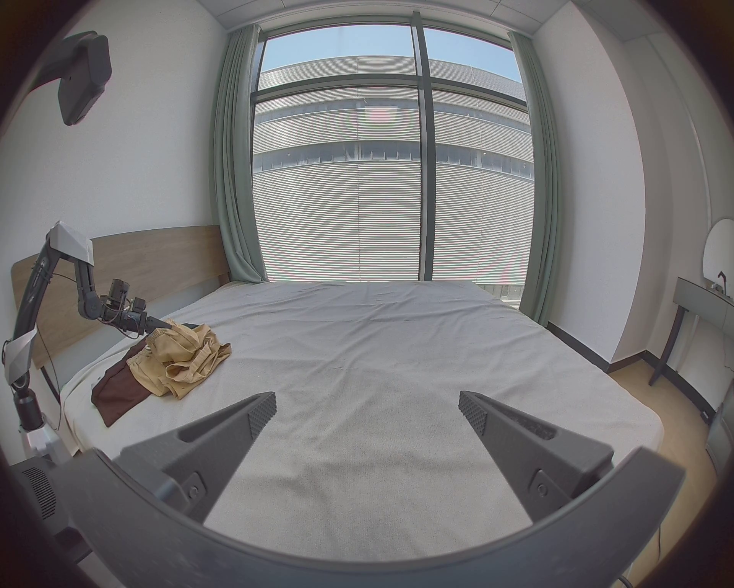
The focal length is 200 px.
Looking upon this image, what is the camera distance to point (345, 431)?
0.342 metres

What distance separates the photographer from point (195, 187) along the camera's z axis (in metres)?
1.070

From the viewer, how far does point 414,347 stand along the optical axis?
62.5 centimetres

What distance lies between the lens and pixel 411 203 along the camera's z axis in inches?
56.86

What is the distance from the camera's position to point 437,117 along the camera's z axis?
3.737ft

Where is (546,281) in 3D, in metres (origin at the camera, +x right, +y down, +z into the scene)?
(1.452, -0.108, 1.256)

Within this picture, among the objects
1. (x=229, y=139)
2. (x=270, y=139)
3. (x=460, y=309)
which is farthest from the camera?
(x=270, y=139)

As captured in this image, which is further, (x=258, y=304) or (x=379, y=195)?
(x=379, y=195)

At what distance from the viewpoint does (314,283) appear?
142.2cm

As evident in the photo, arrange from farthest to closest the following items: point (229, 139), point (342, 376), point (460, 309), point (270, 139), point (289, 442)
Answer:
point (270, 139), point (229, 139), point (460, 309), point (342, 376), point (289, 442)

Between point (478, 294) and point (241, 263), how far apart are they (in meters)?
1.693

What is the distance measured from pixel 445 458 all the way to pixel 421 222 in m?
1.471

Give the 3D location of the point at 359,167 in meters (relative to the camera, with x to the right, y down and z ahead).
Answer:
(-0.049, -0.955, 1.346)

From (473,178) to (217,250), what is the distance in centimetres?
204.3

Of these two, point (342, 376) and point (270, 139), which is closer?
point (342, 376)

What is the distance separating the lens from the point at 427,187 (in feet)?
4.190

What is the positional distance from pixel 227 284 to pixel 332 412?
1425 millimetres

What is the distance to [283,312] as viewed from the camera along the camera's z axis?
0.911m

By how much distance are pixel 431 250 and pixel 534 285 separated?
919 mm

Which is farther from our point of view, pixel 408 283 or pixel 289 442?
pixel 408 283

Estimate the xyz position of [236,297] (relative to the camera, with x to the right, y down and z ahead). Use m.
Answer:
(-0.810, 0.017, 1.103)

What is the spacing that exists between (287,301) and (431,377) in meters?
0.848

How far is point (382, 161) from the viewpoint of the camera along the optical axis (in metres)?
1.337
